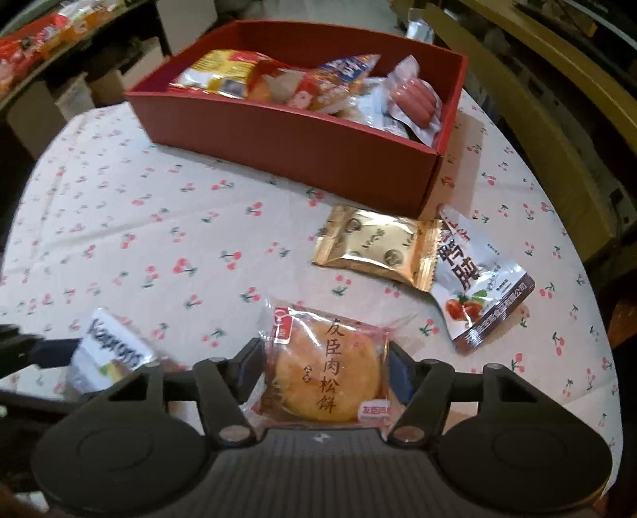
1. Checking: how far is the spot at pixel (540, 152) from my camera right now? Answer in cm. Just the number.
23
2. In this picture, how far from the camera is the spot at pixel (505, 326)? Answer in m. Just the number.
0.17
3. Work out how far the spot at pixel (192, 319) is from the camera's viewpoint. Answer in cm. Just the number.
18
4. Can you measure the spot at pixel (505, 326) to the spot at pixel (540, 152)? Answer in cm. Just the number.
21
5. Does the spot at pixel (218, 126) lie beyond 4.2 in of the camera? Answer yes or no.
yes
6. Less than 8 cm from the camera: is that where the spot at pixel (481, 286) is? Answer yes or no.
no
